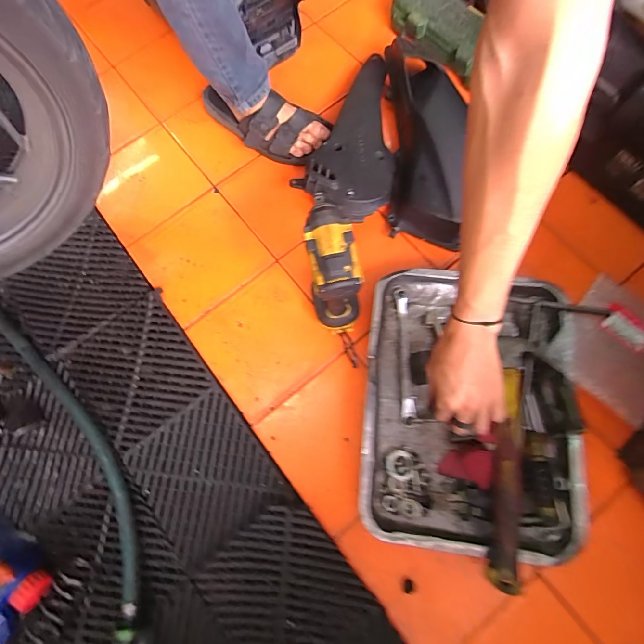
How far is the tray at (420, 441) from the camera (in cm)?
54.5
